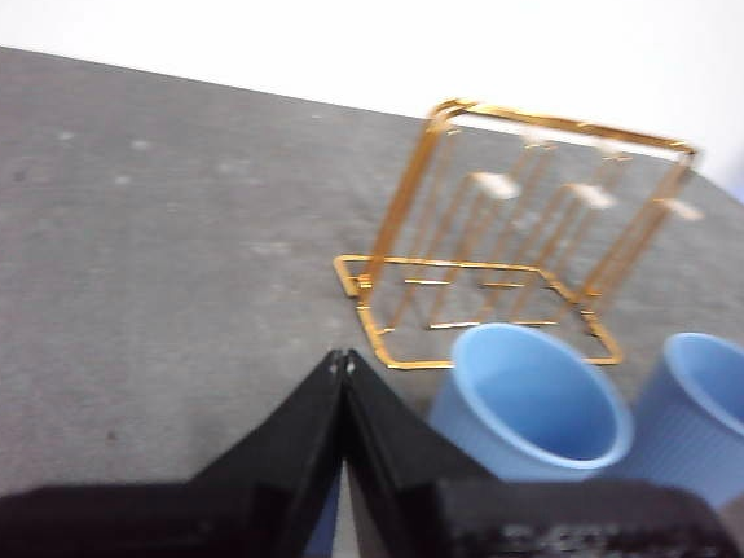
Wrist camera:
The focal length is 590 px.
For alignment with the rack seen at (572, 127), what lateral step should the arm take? right: 0.156m
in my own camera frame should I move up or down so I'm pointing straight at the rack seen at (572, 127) up
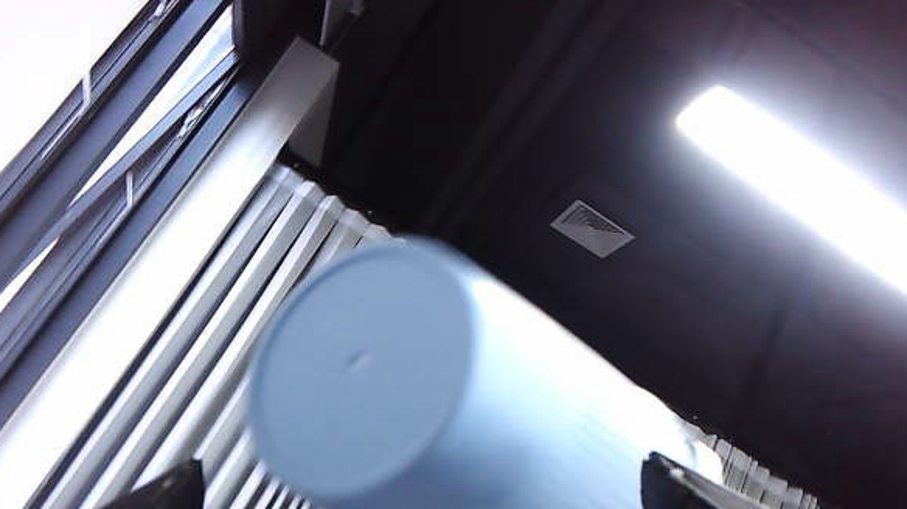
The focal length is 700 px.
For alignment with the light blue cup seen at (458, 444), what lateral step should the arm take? right: 0.007m
